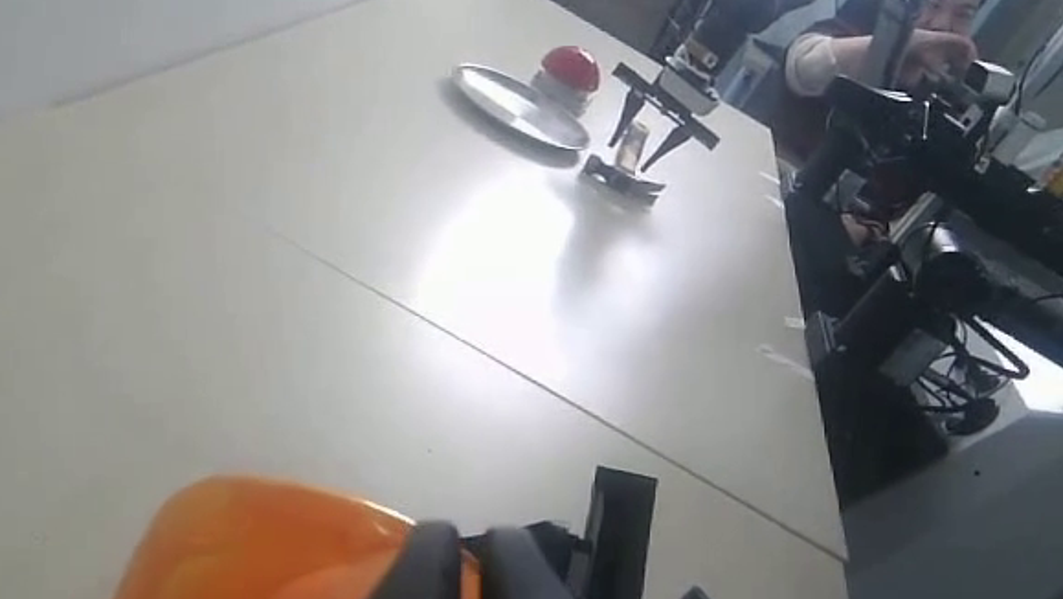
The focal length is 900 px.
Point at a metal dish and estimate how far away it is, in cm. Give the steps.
Location: (496, 92)
Endpoints: (455, 67), (585, 146)
Size in pixels = sqrt((585 - 455)^2 + (146 - 67)^2) = 152 px
Real size ≈ 15.4 cm
Distance = focal length * real size / size in pixels = 900 * 15.4 / 152 = 91.2 cm
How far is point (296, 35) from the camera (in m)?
0.836
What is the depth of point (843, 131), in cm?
122.0
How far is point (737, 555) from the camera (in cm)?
56.7
